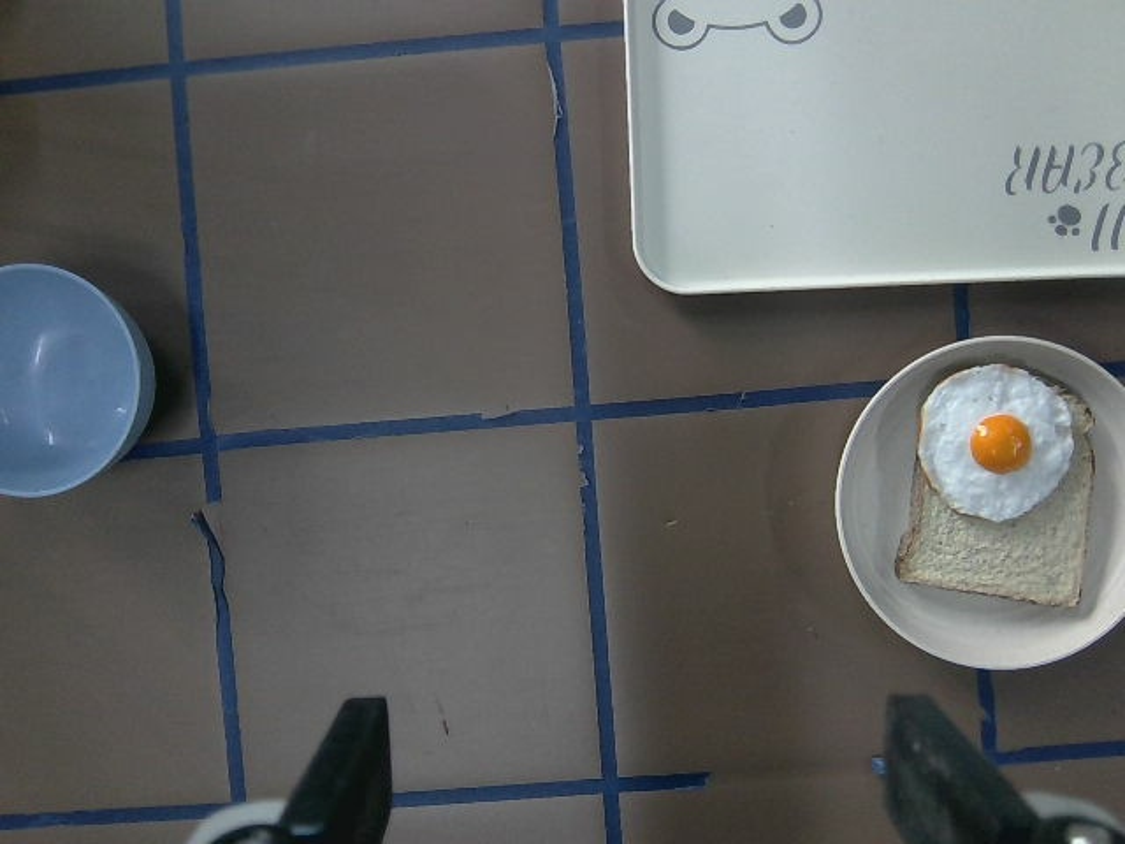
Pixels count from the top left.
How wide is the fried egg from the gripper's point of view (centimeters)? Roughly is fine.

9

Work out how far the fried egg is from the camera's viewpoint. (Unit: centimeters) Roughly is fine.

47

